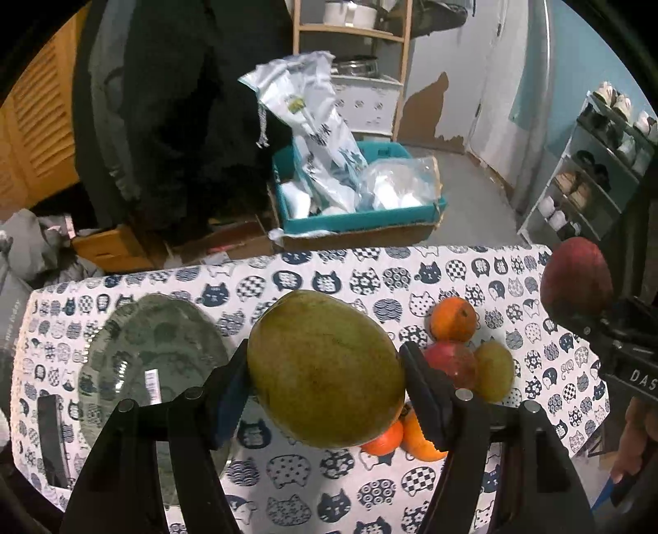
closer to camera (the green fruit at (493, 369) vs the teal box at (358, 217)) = green fruit
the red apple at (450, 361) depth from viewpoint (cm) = 22.8
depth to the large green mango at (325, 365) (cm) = 7.7
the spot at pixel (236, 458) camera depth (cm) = 19.7
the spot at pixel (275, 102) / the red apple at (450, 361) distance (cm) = 44.5
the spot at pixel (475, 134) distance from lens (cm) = 137.5
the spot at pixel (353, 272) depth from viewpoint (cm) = 33.8
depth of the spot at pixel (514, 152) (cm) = 115.4
